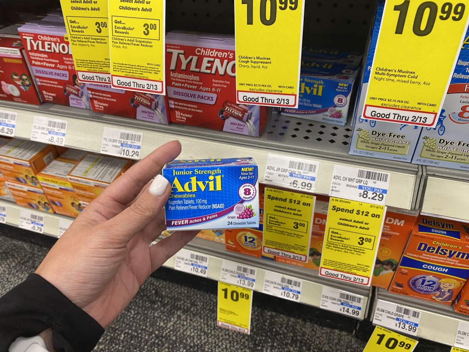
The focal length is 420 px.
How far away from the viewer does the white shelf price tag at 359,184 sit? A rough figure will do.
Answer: 50 cm
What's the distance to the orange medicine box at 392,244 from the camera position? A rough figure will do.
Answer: 57 cm
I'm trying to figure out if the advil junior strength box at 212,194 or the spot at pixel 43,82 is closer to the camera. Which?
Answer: The advil junior strength box at 212,194
